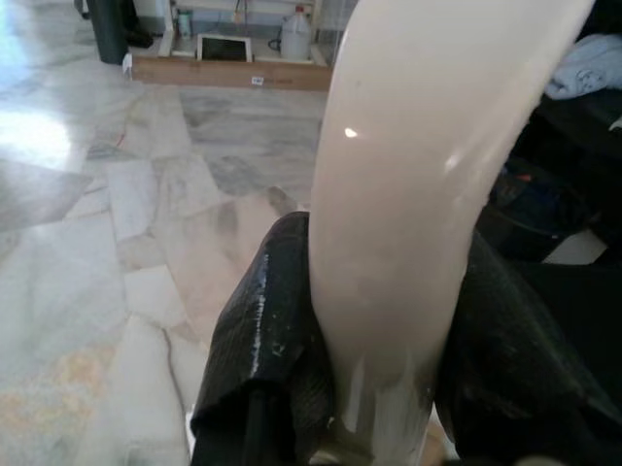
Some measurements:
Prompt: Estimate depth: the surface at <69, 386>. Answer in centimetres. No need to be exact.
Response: 74

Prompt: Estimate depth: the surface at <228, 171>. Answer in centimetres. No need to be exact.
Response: 124

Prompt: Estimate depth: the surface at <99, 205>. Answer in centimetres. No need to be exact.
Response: 107

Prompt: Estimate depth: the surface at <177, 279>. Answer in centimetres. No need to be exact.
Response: 93

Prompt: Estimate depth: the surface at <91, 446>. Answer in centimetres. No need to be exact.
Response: 67

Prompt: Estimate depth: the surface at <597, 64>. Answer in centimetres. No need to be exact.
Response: 93

